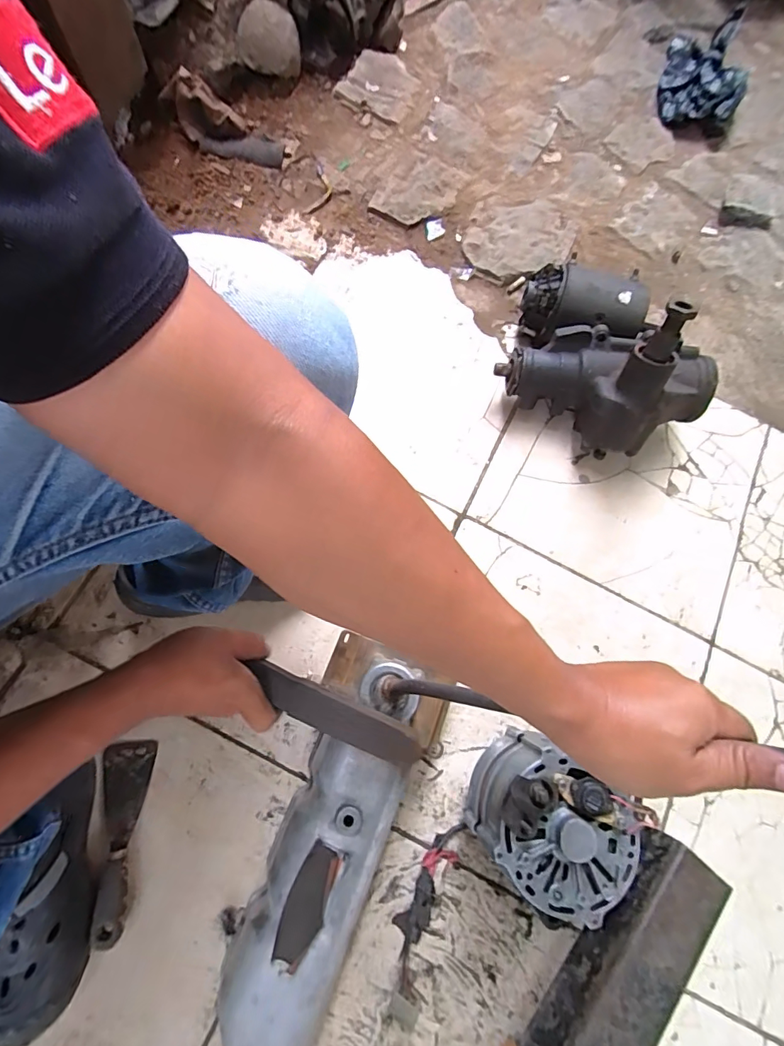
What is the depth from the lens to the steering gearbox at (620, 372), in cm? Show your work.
Edges: (494, 374), (696, 313)
Actual span across the view ≈ 29.5 cm
Span in pixels = √((696 - 494)² + (374 - 313)²) = 211 px
Focal length ≈ 450 px
Depth = focal length × actual span / span in pixels = 450 × 29.5 / 211 = 62.9 cm
